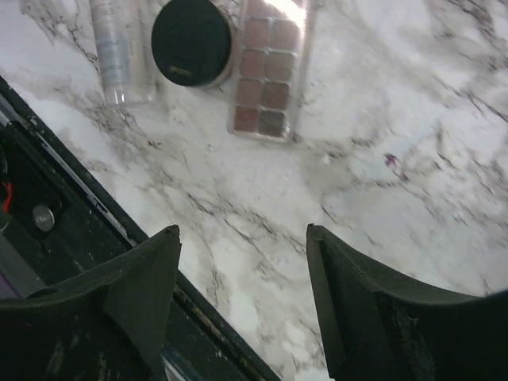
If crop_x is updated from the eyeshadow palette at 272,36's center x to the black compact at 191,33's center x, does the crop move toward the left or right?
Left

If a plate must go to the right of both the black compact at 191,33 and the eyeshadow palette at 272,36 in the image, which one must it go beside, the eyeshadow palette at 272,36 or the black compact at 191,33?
The eyeshadow palette

